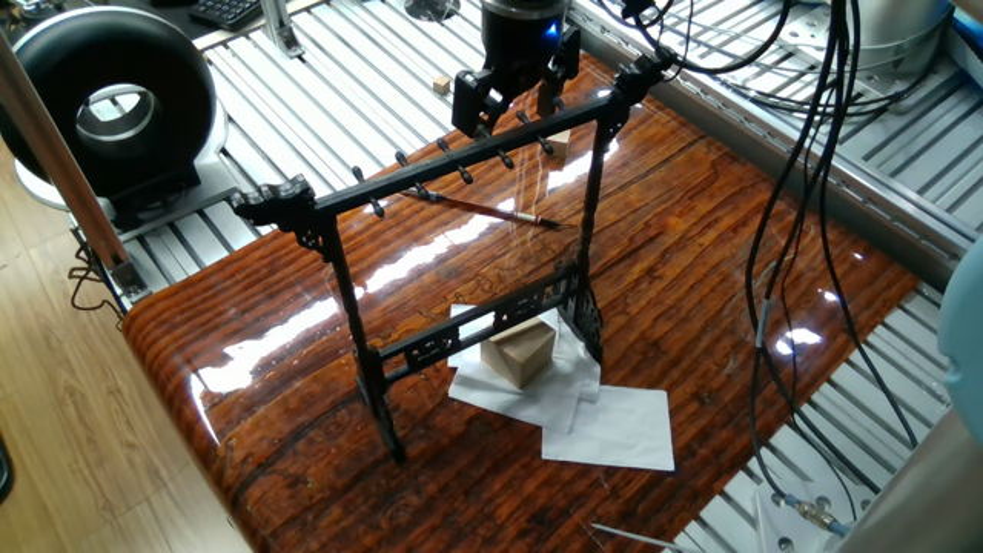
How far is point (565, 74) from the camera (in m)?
0.728
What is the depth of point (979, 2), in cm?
35.0
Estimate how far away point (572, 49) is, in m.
0.699
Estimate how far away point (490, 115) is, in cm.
67.6
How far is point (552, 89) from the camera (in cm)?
73.1
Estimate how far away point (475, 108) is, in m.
0.652
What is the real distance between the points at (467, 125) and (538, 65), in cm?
8.8
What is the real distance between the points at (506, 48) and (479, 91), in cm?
4.4
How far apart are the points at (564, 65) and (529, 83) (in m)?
0.066
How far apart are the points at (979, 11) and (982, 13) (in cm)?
0.2
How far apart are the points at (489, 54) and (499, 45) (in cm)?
2.0
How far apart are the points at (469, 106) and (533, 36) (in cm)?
8.6
